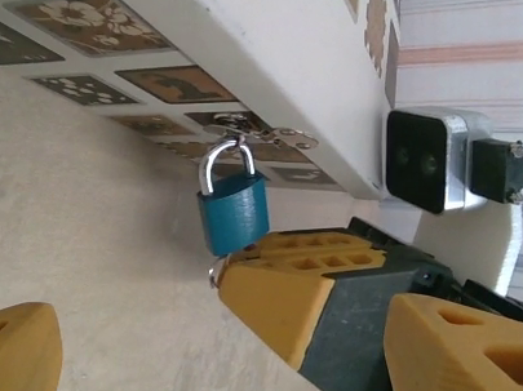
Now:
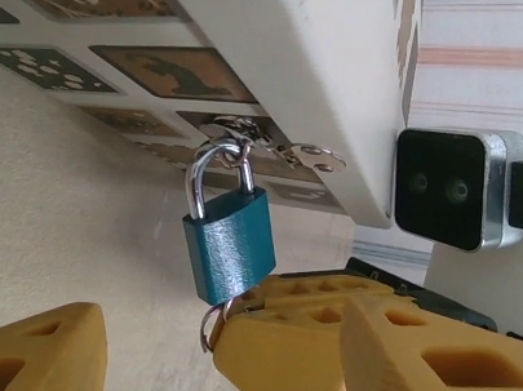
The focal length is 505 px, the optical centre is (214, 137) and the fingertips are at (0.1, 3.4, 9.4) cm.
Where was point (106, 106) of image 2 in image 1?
[131, 114]
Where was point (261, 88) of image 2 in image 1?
[232, 91]
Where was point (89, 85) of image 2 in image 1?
[117, 99]
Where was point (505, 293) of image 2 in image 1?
[469, 249]
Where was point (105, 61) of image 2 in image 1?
[126, 80]
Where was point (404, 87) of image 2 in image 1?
[386, 76]
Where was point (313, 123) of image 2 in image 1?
[279, 110]
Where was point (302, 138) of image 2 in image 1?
[278, 123]
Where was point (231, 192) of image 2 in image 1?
[236, 175]
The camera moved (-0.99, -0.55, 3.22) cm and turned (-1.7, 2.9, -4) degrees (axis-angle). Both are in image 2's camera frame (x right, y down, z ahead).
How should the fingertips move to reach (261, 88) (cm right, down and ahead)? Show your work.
In image 1: (232, 91)
Lens distortion: small
Without the rotation = (232, 91) rotated by (1.7, -2.9, 4) degrees = (210, 76)
Disparity in x = 210 - 261 = -51 px
Pixels from centre = 210 - 214 = -4 px
Depth = (focal length * move right - pixels from centre * move ahead) / disparity = (505 * (-0.99) - (-4) * 3.22) / (-51) = (-499.95 - (-12.88)) / (-51) = -487.07 / (-51) = 9.6 cm
Right of the camera = (x - centre x) * depth / focal length = (261 - 214) * 9.6 / 505 = 0.9 cm
Down from the camera = (y - centre y) * depth / focal length = (88 - 137) * 9.6 / 505 = -0.9 cm
From the fingertips = (right, down, depth) - fingertips = (0.9, -0.9, 9.6) - (0.1, 3.4, 9.4) = (0.8, -4.3, 0.2) cm
If I closed now, would that point be between the fingertips? no
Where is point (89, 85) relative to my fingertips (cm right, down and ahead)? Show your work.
In image 1: (117, 99)
Lens distortion: small
Without the rotation = (117, 99) rotated by (1.7, -2.9, 4) degrees = (93, 76)
Disparity in y = 76 - 85 = -9 px, too small to triangulate
Estimated depth: about 12.2 cm
Right of the camera = (x - centre x) * depth / focal length = (89 - 214) * 12.2 / 505 = -3.0 cm
Down from the camera = (y - centre y) * depth / focal length = (85 - 137) * 12.2 / 505 = -1.3 cm
From the fingertips = (right, down, depth) - fingertips = (-3.0, -1.3, 12.2) - (0.1, 3.4, 9.4) = (-3.1, -4.7, 2.8) cm
If I closed now, would that point be between the fingertips? no
